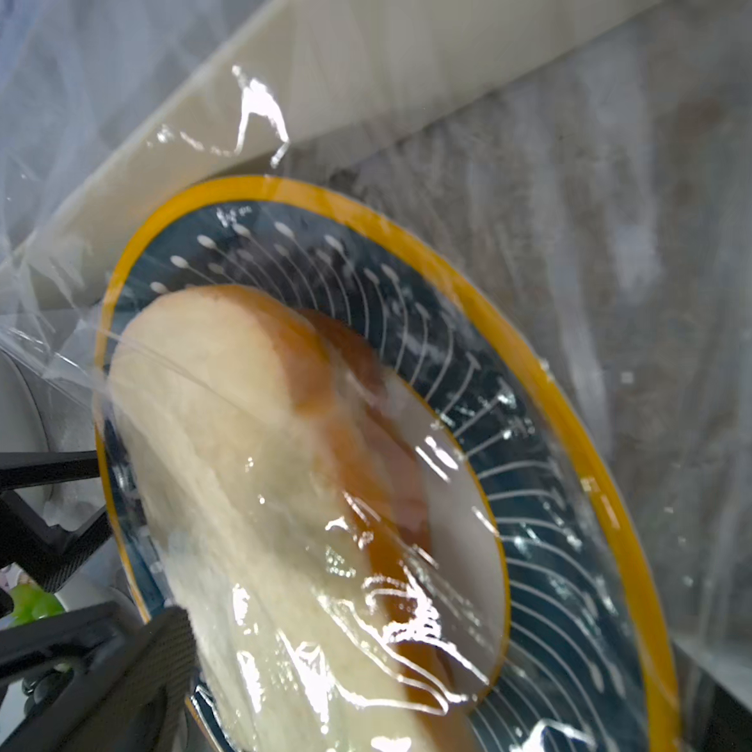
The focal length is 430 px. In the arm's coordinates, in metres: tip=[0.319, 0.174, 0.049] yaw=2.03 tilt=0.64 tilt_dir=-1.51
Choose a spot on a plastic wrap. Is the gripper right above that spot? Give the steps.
Plastic wrap: at (733, 196)
Going straight down, the gripper lands at: (422, 614)
Error right in the picture: about 0.047 m
Error up in the picture: about 0.085 m
Picture right, in the arm's axes = (cos(yaw), sin(yaw)) = (cos(2.03), sin(2.03)) = (-0.443, 0.896)
Picture up, in the arm's axes = (-sin(yaw), cos(yaw)) = (-0.896, -0.443)
Move = error right * picture right + error up * picture up = 0.047 * (-0.443, 0.896) + 0.085 * (-0.896, -0.443) = (-0.097, 0.004) m
Target = tip + move = (0.319, 0.174) + (-0.097, 0.004) = (0.222, 0.178) m
Distance to move = sqrt((-0.097)^2 + 0.004^2) = 0.097 m
Lined up (within 0.02 m)? 0.097 >= 0.02, so no
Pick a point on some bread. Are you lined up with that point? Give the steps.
Bread: at (276, 470)
Going straight down, the gripper lands at: (422, 614)
Error right in the picture: about -0.035 m
Error up in the picture: about 0.028 m
Picture right, in the arm's axes = (cos(yaw), sin(yaw)) = (cos(2.03), sin(2.03)) = (-0.443, 0.896)
Picture up, in the arm's axes = (-sin(yaw), cos(yaw)) = (-0.896, -0.443)
Move = error right * picture right + error up * picture up = -0.035 * (-0.443, 0.896) + 0.028 * (-0.896, -0.443) = (-0.010, -0.044) m
Target = tip + move = (0.319, 0.174) + (-0.010, -0.044) = (0.309, 0.130) m
Distance to move = sqrt((-0.010)^2 + (-0.044)^2) = 0.045 m
Lined up (within 0.02 m)? 0.045 >= 0.02, so no
